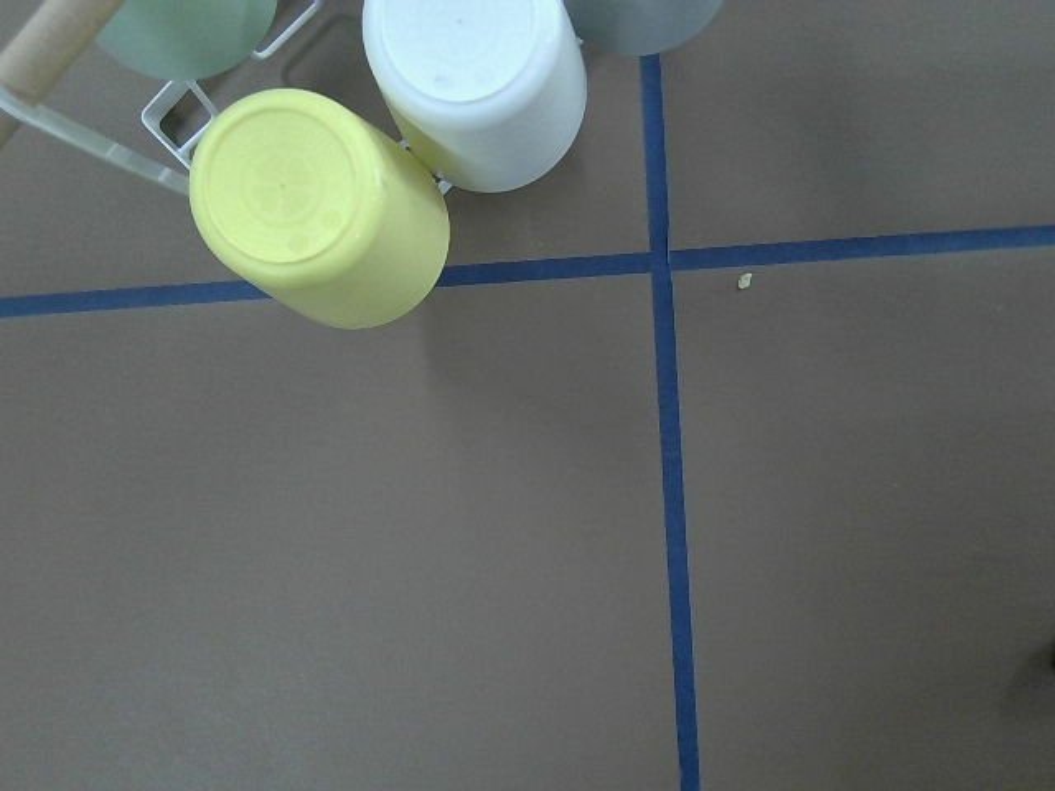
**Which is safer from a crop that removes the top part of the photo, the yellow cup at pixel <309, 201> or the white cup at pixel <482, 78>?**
the yellow cup

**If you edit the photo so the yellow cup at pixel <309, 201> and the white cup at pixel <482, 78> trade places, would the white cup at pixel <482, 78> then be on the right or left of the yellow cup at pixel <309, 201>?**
left

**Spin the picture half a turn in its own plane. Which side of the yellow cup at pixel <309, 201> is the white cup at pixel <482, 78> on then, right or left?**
left

